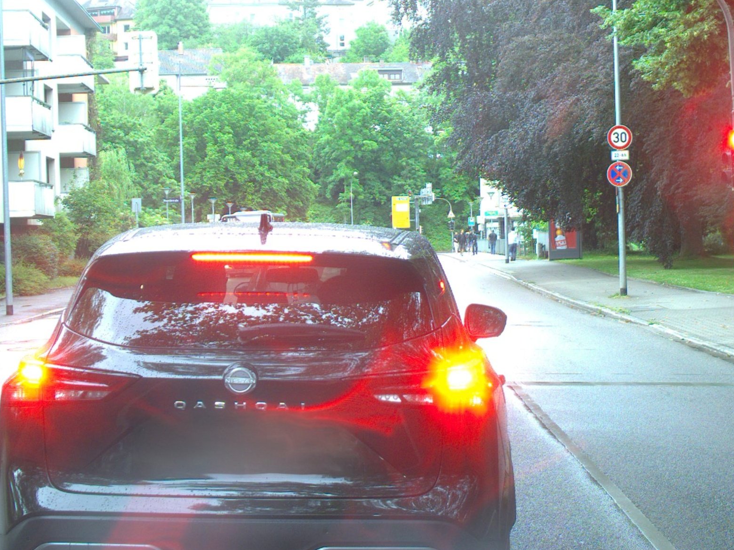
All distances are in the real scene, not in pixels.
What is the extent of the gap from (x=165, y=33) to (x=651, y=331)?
45.8 ft

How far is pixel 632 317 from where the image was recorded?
31907 mm

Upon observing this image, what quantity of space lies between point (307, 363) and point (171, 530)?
68 centimetres

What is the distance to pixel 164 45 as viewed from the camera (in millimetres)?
35496

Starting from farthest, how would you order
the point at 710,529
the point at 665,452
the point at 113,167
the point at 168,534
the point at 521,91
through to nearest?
the point at 113,167, the point at 521,91, the point at 665,452, the point at 710,529, the point at 168,534

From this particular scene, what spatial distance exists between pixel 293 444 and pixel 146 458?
49 centimetres

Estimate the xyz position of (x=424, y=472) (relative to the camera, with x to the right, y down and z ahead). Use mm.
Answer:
(183, 622, 5131)

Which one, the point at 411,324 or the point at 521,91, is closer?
the point at 411,324

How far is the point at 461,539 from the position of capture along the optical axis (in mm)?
5111

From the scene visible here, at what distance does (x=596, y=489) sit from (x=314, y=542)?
5.52 metres

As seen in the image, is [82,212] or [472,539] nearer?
[472,539]

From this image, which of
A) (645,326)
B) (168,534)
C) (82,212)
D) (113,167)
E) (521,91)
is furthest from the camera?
(113,167)

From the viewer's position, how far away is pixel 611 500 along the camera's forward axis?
32.2 feet

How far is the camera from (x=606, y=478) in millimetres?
10729

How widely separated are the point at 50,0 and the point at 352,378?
51.8m

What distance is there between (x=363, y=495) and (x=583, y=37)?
45.4m

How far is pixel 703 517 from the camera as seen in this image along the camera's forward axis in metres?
9.26

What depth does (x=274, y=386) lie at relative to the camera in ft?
17.2

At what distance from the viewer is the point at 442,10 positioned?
66.7 m

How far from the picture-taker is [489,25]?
2465 inches

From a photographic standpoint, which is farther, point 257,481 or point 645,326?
point 645,326

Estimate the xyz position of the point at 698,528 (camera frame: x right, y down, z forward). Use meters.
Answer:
(1.81, 1.38, 8.83)

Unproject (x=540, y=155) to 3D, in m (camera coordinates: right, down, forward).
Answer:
(5.89, -4.03, 54.81)
